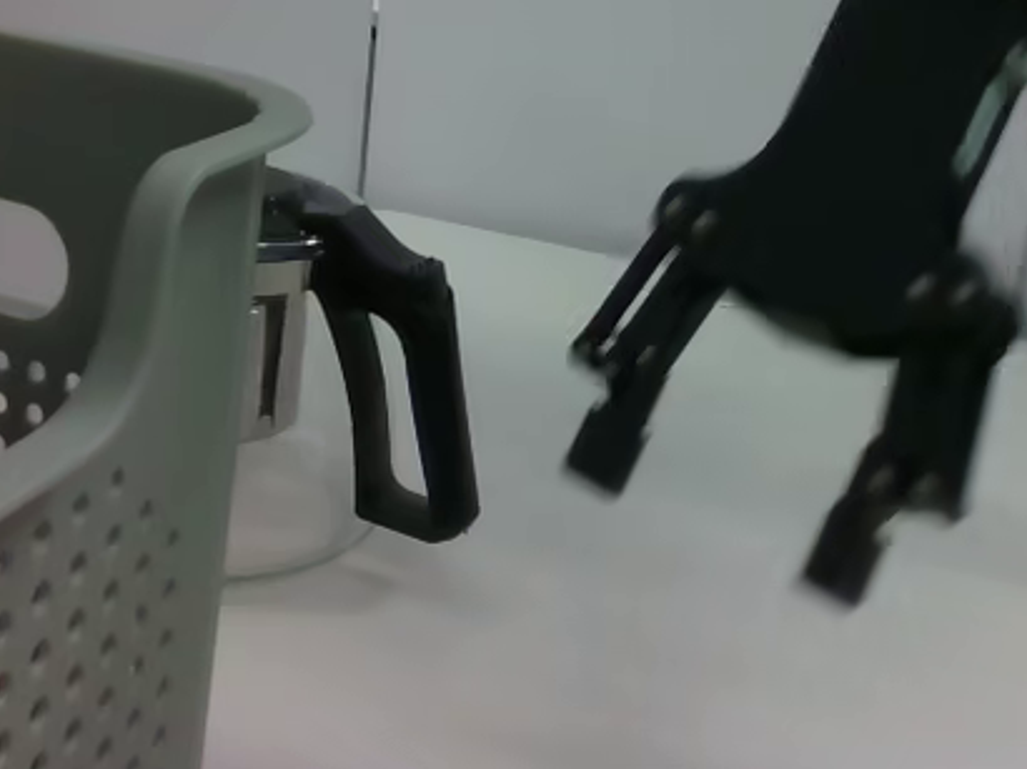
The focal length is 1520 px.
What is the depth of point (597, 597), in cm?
51.7
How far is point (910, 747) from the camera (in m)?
0.459
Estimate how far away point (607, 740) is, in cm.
44.3
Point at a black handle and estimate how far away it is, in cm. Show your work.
Position in the image: (369, 279)
Opposite edges: (346, 197), (443, 540)
Size in pixels = √((443 - 346)² + (540 - 197)²) = 356 px
Actual size ≈ 11.5 cm
Depth = focal length · actual size / size in pixels = 1520 · 11.5 / 356 = 49.1 cm
